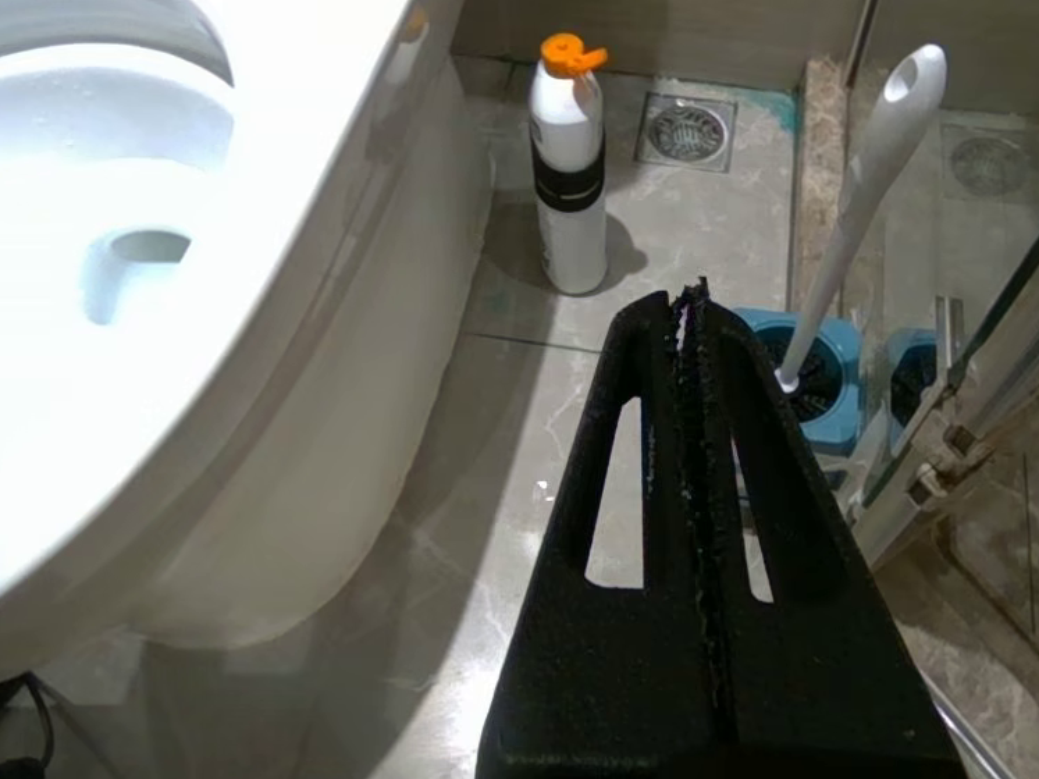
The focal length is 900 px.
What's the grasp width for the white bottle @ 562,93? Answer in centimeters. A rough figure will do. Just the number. 6
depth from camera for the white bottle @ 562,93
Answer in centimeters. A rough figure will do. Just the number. 67
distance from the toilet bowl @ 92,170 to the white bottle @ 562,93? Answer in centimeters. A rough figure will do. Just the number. 33
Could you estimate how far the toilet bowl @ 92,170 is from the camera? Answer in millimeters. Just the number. 602
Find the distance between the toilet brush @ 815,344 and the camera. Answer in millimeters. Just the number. 634
